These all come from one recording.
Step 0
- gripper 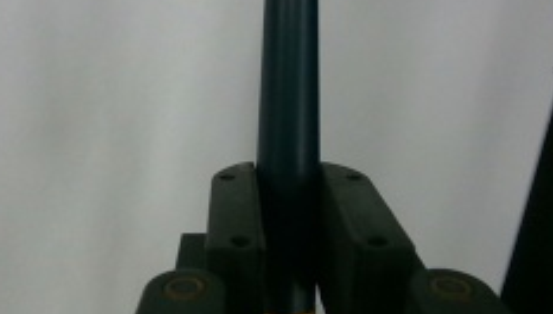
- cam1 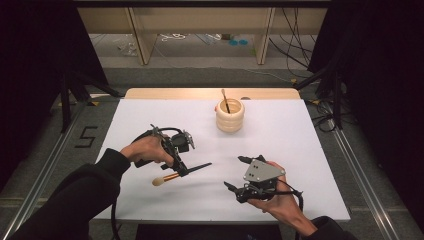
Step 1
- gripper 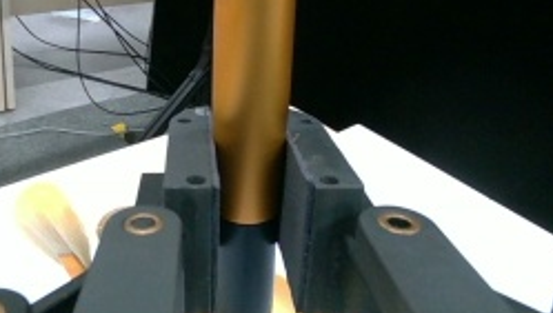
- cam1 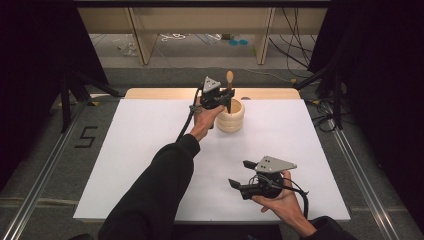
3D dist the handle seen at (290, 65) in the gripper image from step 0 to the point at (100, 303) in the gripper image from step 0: 4 inches
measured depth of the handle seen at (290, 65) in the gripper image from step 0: 3 inches
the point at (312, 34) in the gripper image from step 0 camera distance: 3 inches
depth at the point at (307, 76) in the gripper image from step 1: 47 inches
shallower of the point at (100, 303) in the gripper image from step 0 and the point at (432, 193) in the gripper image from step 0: the point at (100, 303) in the gripper image from step 0
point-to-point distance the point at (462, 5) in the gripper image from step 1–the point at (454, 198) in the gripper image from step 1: 26 inches
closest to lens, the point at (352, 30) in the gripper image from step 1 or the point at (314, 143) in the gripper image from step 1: the point at (314, 143) in the gripper image from step 1
